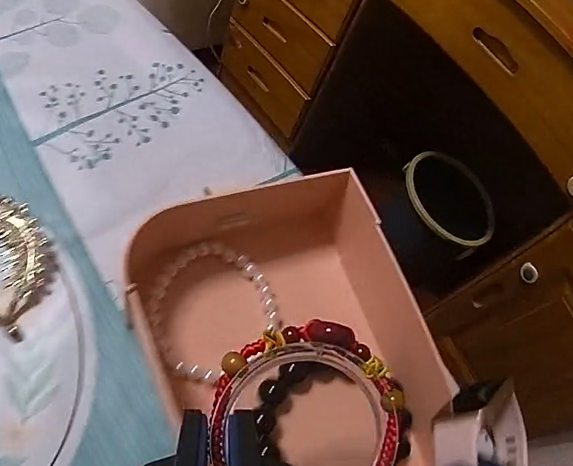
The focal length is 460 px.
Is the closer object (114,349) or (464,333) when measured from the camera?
(114,349)

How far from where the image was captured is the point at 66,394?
0.189 meters

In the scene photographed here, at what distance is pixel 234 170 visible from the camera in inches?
11.18

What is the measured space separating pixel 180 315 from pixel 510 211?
3.165ft

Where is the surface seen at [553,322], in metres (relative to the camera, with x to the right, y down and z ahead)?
(0.467, 0.134, 0.679)

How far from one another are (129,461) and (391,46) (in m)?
0.917

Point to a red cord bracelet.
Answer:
(308, 419)

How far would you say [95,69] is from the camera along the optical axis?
0.296 meters

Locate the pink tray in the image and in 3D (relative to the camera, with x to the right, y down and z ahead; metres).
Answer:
(368,247), at (0.044, 0.007, 0.243)

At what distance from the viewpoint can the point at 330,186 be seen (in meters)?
0.247

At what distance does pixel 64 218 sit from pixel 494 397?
9.03 inches

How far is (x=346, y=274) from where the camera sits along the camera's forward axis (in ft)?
0.879

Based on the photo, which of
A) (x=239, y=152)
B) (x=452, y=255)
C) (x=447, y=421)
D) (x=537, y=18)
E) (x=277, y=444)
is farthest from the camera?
(x=452, y=255)

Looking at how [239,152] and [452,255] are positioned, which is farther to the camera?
[452,255]

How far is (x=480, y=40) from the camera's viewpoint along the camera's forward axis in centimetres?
60.8

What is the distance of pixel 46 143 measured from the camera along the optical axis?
0.834ft

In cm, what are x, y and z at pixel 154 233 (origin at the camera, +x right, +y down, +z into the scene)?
(-6.0, -0.1, 20.4)

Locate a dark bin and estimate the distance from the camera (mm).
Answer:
(444, 203), 1032 mm

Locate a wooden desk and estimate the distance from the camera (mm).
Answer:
(489, 18), 577 mm

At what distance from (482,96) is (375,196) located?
1.966 feet

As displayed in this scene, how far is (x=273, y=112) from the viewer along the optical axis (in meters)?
1.112
